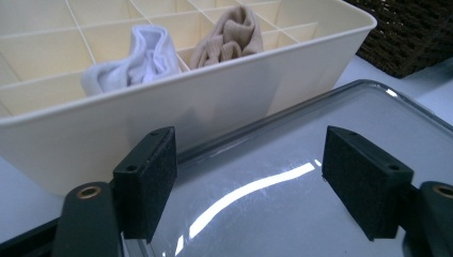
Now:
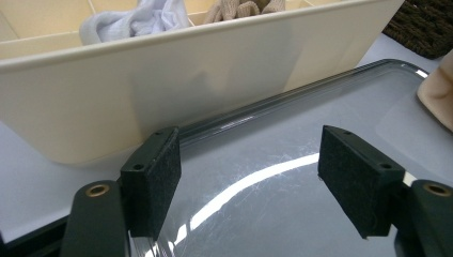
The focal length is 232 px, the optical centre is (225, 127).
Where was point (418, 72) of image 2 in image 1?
[388, 91]
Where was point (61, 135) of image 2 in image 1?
[63, 172]
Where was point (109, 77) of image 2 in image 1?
[109, 120]
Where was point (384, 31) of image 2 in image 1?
[357, 53]
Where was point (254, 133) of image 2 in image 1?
[241, 157]
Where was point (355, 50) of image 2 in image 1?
[330, 76]
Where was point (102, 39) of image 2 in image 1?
[102, 87]
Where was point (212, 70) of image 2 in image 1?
[200, 105]
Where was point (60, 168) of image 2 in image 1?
[60, 200]
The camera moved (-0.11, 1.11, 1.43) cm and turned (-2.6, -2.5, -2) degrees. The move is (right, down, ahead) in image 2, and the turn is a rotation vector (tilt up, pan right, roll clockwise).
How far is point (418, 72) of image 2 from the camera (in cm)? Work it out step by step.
Match in image 1: (388, 91)
Lens distortion: small
Without the rotation = (388, 91) rotated by (2.6, 2.5, 2) degrees = (406, 85)
Disparity in y = 85 - 72 = 13 px
Pixels from centre = 85 - 127 = -42 px
Depth = (focal length * move down - pixels from centre * move ahead) / disparity = (232 * 1.11 - (-42) * 1.43) / 13 = (257.52 - (-60.06)) / 13 = 317.58 / 13 = 24.4 cm
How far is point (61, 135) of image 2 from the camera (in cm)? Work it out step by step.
Match in image 1: (63, 172)
Lens distortion: small
Without the rotation = (63, 172) rotated by (2.6, 2.5, 2) degrees = (77, 155)
Disparity in y = 155 - 135 = 20 px
Pixels from centre = 155 - 127 = 28 px
Depth = (focal length * move down - pixels from centre * move ahead) / disparity = (232 * 1.11 - 28 * 1.43) / 20 = (257.52 - 40.04) / 20 = 217.48 / 20 = 10.9 cm
